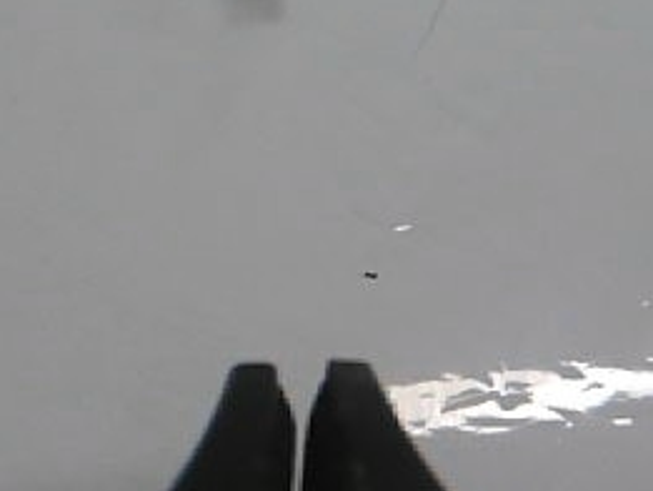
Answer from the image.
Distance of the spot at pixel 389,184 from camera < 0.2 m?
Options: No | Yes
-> No
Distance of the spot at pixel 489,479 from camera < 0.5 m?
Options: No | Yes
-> Yes
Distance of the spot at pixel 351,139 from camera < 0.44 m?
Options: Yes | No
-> Yes
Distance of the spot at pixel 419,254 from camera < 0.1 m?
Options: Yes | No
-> No
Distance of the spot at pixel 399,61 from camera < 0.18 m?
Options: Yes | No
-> No
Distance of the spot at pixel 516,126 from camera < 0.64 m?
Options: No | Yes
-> Yes
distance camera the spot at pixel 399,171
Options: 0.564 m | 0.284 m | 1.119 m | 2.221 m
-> 0.284 m
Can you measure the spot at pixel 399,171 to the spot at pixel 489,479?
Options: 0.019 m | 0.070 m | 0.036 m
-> 0.070 m
